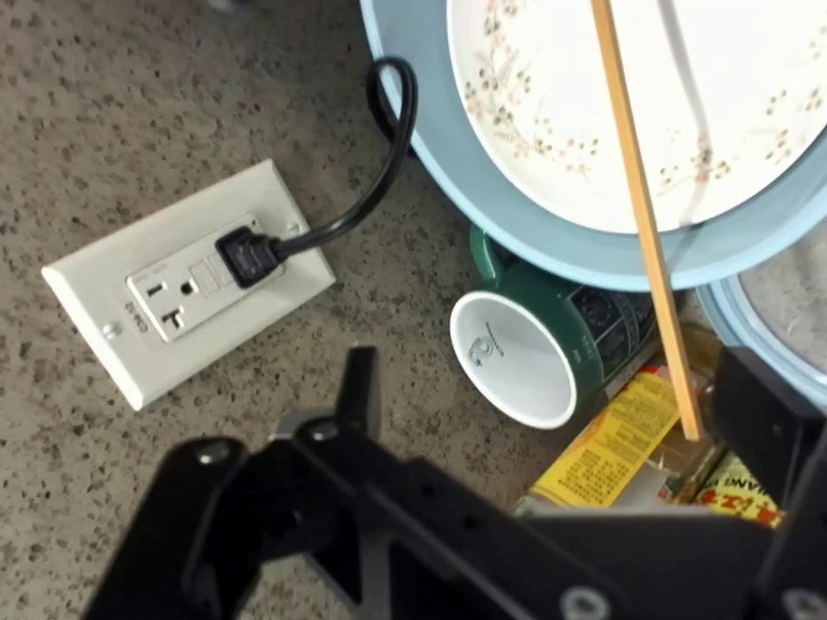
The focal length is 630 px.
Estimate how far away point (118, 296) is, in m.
0.266
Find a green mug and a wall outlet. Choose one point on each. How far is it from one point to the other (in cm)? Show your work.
Green mug: pixel (549, 334), depth ≈ 31.6 cm
Wall outlet: pixel (162, 311), depth ≈ 27.5 cm
Gap across the image ≈ 17.6 cm
Depth gap = 31.6 - 27.5 = 4.1 cm
Straight-line distance = √(gap across the image² + depth gap²) = √(17.6² + 4.1²) = 18.1 cm
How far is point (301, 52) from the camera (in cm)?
32.5
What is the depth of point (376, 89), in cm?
32.9
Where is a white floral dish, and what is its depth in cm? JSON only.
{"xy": [740, 65], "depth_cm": 23.6}
